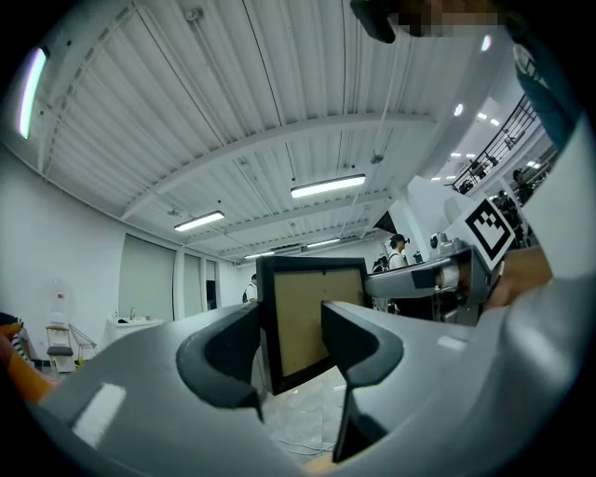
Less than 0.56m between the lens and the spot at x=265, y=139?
no
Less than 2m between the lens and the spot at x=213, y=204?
no
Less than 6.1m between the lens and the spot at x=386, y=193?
yes
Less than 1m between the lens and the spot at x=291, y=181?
no
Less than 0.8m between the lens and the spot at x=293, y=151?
no
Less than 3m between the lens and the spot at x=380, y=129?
yes
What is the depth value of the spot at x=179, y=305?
2.84m
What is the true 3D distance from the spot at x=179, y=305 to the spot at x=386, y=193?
5.97m
